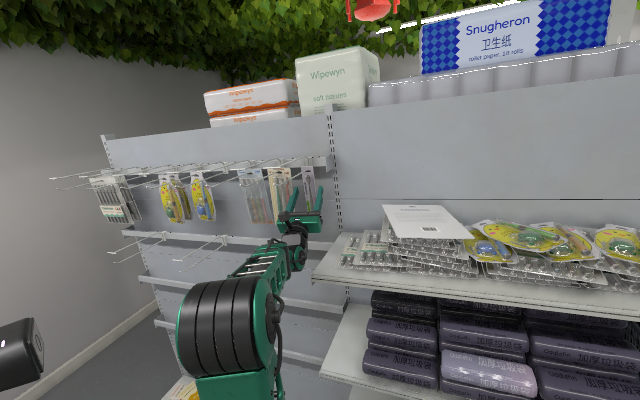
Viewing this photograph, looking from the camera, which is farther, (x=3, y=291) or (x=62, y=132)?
(x=62, y=132)

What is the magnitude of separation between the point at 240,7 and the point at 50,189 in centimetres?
191.8

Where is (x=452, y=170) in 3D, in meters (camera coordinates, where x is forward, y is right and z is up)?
(0.872, 0.408, 0.091)

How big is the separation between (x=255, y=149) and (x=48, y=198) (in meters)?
1.953

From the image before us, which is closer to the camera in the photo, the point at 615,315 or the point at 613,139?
the point at 615,315

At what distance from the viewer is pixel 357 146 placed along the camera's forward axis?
0.956m

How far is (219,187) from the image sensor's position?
1.236 meters

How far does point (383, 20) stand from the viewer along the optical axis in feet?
9.186

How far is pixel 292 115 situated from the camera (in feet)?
3.772

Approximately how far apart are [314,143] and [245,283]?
735mm

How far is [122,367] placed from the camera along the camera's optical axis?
2.155 metres

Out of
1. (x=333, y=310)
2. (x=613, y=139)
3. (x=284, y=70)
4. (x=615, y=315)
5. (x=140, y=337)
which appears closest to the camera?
(x=615, y=315)

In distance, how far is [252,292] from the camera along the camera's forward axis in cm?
33.3

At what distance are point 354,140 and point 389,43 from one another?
2.359 metres

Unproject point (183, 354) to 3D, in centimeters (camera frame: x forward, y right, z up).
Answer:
(30.7, -14.8, -16.7)

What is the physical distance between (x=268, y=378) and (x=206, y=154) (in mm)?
1043

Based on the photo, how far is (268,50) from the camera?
3300mm

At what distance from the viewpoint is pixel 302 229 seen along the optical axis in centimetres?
79.6

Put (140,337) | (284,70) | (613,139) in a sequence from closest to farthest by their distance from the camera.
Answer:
(613,139)
(140,337)
(284,70)

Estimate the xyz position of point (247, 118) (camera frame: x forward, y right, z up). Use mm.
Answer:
(1170, -300, 337)

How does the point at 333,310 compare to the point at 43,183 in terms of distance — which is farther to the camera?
the point at 43,183

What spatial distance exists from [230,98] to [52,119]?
71.77 inches

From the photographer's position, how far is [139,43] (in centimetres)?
258.3
